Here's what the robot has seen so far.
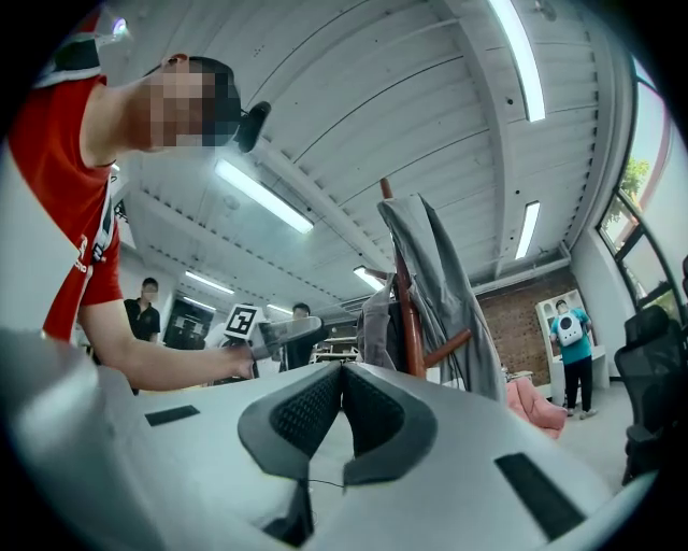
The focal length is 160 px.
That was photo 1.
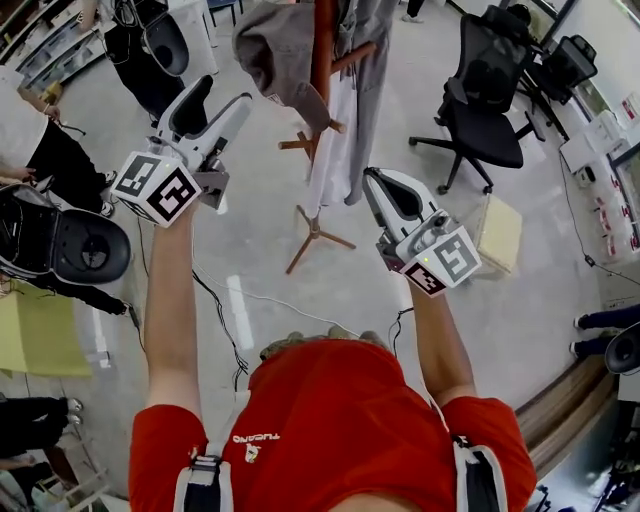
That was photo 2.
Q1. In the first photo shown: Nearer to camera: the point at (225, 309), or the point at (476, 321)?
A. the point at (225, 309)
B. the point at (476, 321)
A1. B. the point at (476, 321)

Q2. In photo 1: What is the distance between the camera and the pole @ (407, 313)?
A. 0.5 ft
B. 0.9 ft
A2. B. 0.9 ft

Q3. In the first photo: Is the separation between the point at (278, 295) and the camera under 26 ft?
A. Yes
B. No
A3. A. Yes

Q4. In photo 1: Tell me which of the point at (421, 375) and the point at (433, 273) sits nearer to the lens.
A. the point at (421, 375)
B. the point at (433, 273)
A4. A. the point at (421, 375)

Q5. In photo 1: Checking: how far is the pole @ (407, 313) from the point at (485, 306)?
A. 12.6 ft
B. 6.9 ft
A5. A. 12.6 ft

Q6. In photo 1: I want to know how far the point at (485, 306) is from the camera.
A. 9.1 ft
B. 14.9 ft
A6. A. 9.1 ft

